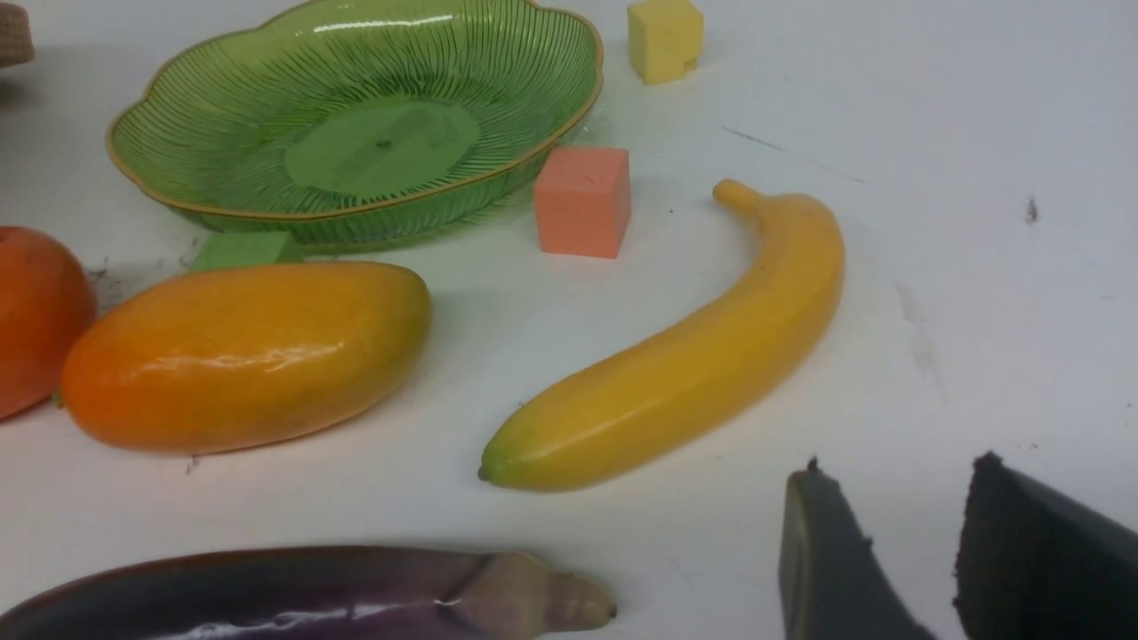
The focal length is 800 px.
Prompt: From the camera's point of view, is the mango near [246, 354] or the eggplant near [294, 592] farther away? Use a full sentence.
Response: Comparing the mango near [246, 354] and the eggplant near [294, 592], the more distant object is the mango.

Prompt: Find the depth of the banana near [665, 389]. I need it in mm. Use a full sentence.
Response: The banana near [665, 389] has a depth from the camera of 258 mm.

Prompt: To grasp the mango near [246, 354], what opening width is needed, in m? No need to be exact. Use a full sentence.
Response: To fit around the mango near [246, 354], the fingers should spread 0.06 m.

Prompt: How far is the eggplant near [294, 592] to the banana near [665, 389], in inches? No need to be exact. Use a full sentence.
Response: The distance of the eggplant near [294, 592] from the banana near [665, 389] is about 5 in.

